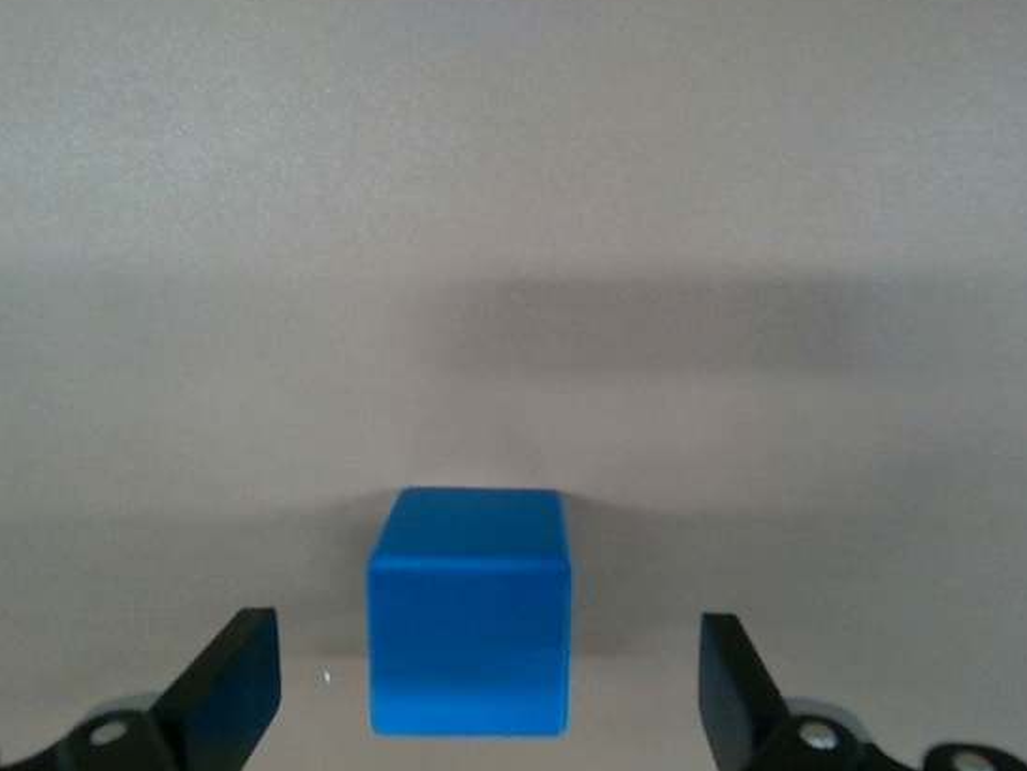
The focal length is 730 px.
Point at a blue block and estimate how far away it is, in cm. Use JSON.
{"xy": [468, 579], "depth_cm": 17.6}
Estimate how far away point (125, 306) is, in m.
0.208
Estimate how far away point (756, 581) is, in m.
0.230
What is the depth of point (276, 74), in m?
0.198
